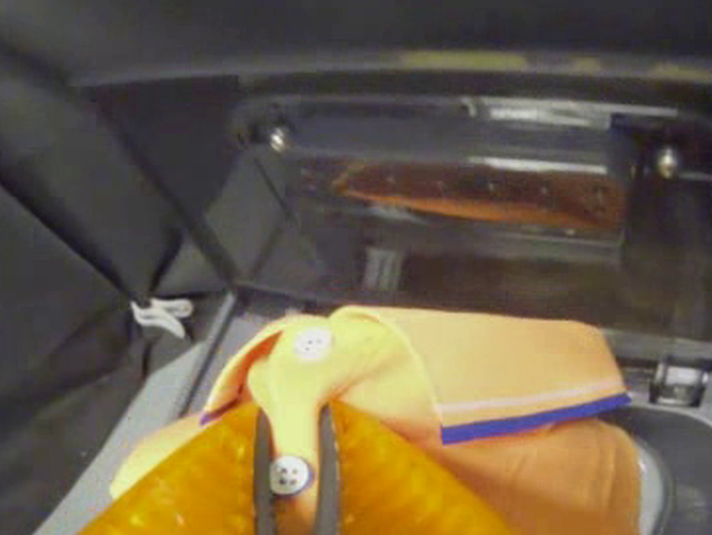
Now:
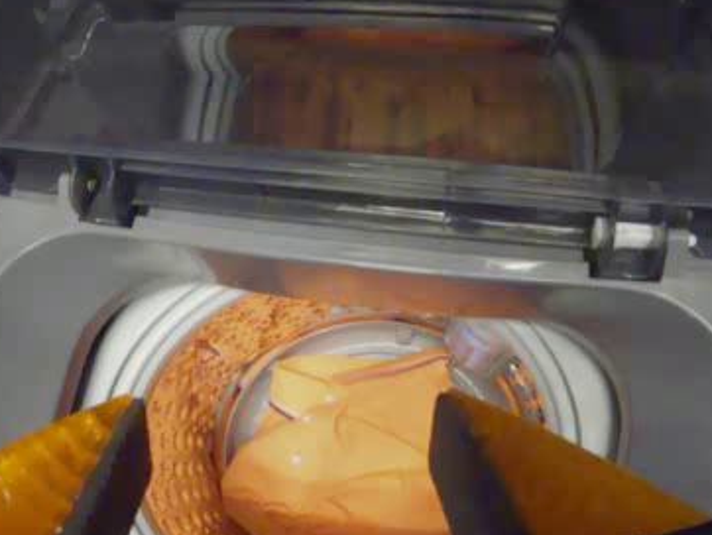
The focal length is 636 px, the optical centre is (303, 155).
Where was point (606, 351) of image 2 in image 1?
[664, 454]
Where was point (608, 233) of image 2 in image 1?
[665, 373]
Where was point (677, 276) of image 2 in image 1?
out of view
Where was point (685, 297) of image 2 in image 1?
out of view
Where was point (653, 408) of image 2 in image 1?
[689, 495]
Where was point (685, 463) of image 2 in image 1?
[703, 534]
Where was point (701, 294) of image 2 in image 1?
out of view
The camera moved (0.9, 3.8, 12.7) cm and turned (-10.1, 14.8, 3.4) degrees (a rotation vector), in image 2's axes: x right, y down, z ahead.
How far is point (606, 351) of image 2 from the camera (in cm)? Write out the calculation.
Same point in image 1: (664, 454)
Lens distortion: too large to triangulate
Depth by eye ≈ 23.7 cm
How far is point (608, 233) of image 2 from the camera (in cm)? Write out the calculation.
Same point in image 1: (665, 373)
Lens distortion: too large to triangulate
Depth by eye ≈ 20.5 cm
